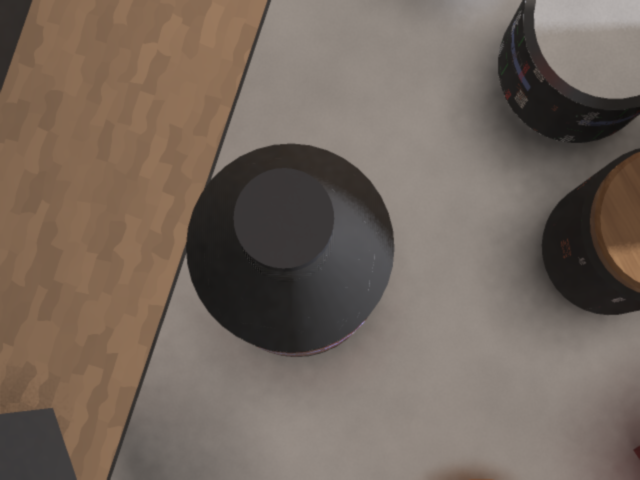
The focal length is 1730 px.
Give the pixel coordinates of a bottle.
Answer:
[290,248]

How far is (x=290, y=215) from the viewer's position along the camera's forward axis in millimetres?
514

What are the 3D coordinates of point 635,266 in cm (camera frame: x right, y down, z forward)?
(12.2, 1.0, 66.7)

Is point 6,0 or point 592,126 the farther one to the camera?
point 6,0

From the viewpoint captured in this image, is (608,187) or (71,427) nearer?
(608,187)

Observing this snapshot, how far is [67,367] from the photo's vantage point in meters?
1.579

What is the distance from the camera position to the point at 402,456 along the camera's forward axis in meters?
0.808

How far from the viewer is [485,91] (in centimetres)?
82.2

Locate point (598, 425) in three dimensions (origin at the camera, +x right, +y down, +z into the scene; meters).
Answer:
(0.130, 0.087, 0.809)

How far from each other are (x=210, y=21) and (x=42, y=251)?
0.864ft

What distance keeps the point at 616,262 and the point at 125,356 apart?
0.963 meters

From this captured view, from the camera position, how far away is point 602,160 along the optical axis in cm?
81.9

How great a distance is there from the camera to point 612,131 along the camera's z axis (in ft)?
2.607

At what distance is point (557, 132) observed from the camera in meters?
0.794

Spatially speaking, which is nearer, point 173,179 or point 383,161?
point 383,161

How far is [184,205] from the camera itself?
159.1cm

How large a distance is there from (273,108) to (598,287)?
19.3 centimetres

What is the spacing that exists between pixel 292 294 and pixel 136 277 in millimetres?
1013
